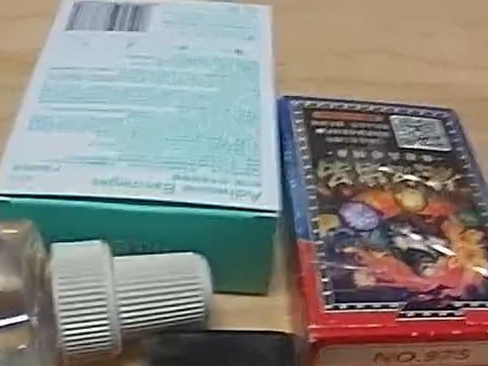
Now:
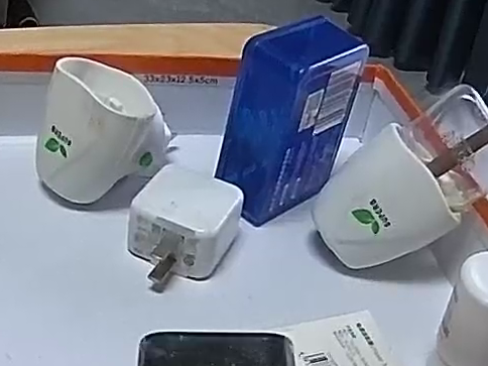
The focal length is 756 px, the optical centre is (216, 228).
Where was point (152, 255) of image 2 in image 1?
out of view
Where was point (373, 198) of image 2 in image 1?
out of view
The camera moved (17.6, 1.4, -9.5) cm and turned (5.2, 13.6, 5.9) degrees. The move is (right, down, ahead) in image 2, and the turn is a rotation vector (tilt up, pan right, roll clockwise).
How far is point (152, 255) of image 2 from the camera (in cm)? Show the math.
In image 1: out of view, so can't triangulate
Depth by eye ≈ 32.6 cm
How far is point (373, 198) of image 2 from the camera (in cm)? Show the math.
In image 1: out of view, so can't triangulate
Depth by eye ≈ 32.1 cm
